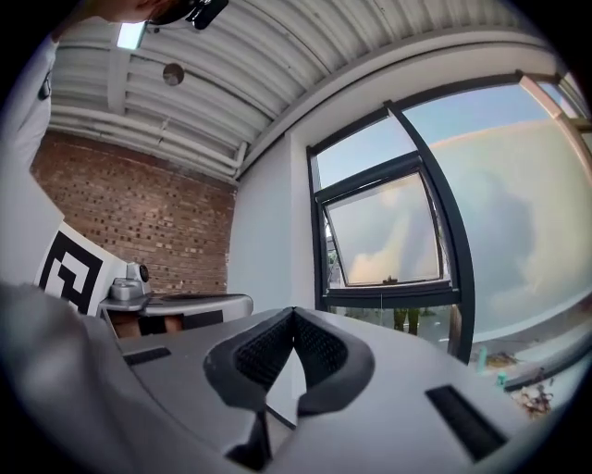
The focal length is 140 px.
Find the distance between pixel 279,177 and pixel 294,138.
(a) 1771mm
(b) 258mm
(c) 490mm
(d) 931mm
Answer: (c)
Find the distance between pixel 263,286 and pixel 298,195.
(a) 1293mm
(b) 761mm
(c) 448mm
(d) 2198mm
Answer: (b)
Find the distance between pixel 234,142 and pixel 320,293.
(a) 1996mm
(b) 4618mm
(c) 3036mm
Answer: (a)
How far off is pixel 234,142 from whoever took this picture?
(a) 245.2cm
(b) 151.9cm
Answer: (b)
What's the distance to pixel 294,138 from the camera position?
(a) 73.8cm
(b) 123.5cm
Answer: (b)
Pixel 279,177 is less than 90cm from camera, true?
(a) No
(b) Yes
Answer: (a)
